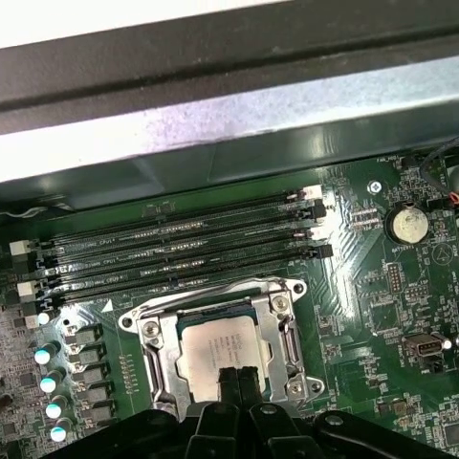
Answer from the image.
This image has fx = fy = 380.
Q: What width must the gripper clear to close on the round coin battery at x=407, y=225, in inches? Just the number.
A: 0.9
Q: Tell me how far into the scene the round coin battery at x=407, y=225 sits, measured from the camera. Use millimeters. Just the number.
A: 207
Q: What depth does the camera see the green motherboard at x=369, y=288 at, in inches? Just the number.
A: 8.4
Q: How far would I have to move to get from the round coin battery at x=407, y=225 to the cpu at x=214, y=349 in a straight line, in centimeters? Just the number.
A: 12.5
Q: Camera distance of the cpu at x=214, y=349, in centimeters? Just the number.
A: 20.0
